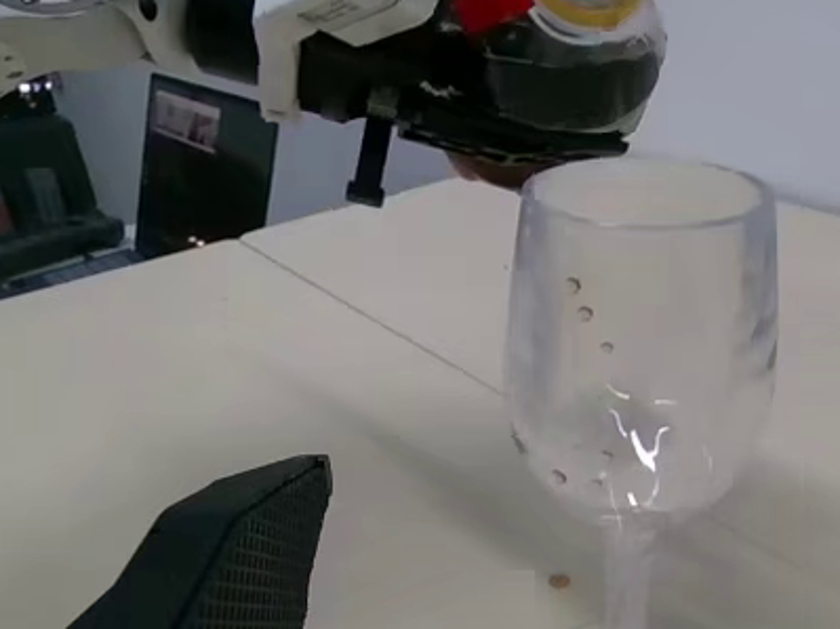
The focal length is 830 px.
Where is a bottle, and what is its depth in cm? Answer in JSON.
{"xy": [556, 3], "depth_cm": 20.0}
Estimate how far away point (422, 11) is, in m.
0.196
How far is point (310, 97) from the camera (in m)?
0.241
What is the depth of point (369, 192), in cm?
26.2
